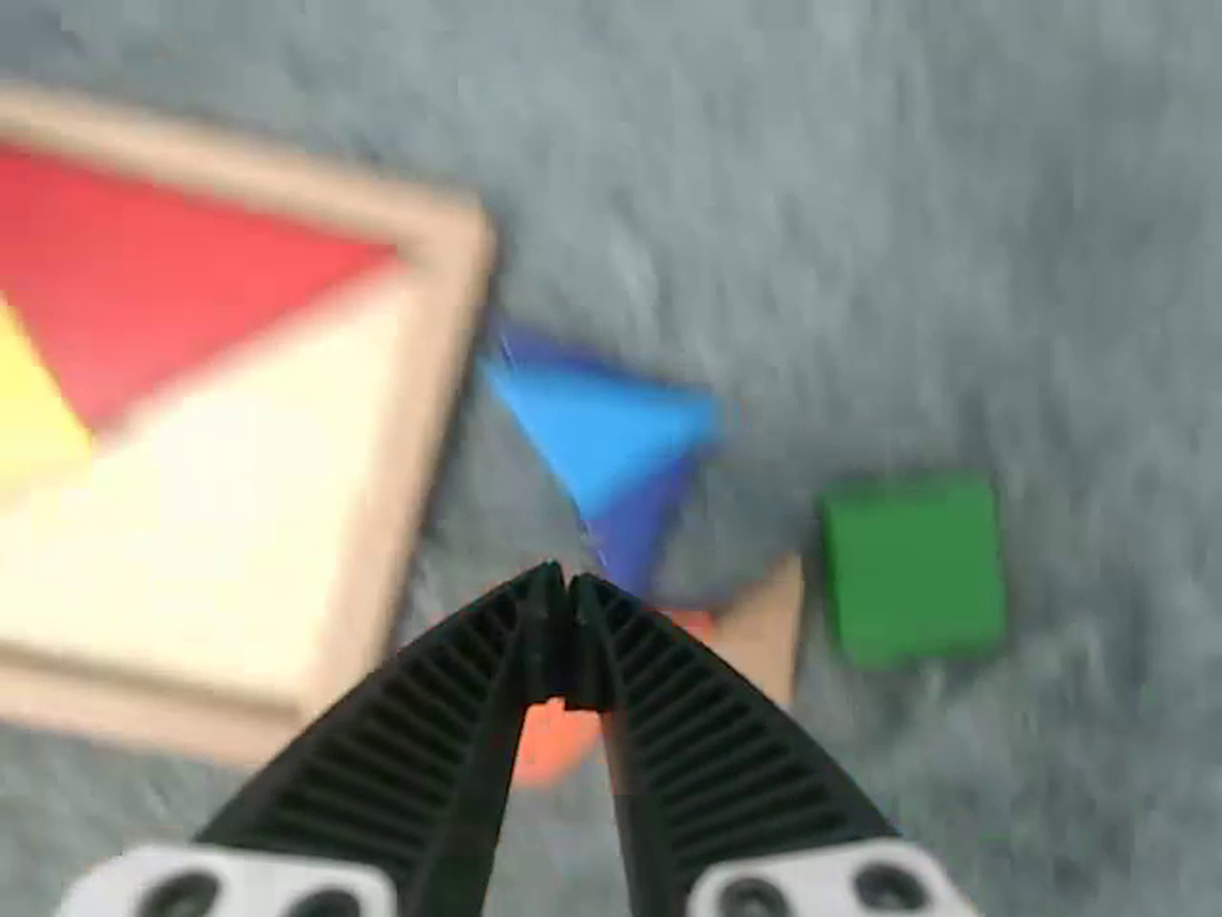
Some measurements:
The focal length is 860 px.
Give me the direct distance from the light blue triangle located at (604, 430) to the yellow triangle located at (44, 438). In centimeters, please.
10.8
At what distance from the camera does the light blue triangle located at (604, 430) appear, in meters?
0.173
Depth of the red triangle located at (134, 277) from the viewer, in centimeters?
16.6
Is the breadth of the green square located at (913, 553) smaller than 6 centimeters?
yes
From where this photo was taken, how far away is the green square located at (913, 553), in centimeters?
18.2
